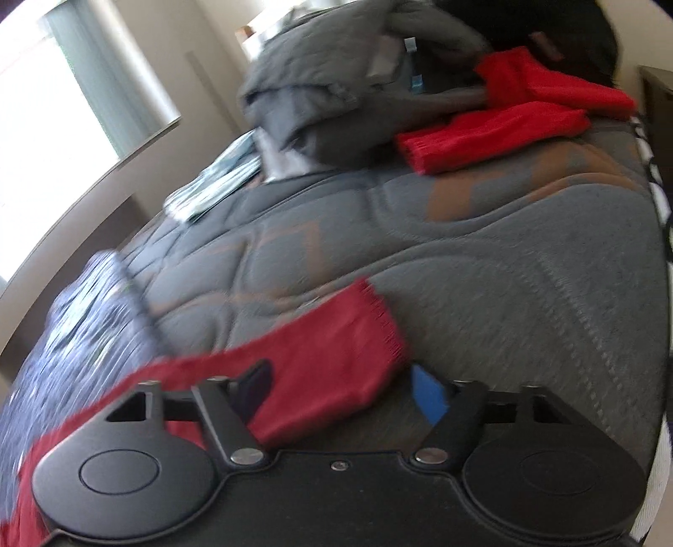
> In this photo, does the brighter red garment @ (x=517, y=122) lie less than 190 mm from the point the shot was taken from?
no
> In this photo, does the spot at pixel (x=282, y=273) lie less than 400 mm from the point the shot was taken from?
yes
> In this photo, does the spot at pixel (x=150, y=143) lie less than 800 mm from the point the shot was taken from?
no
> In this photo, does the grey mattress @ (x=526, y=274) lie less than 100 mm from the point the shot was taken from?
no
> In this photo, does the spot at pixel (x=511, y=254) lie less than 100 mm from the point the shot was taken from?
no
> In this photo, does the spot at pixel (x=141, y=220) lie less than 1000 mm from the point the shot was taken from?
no
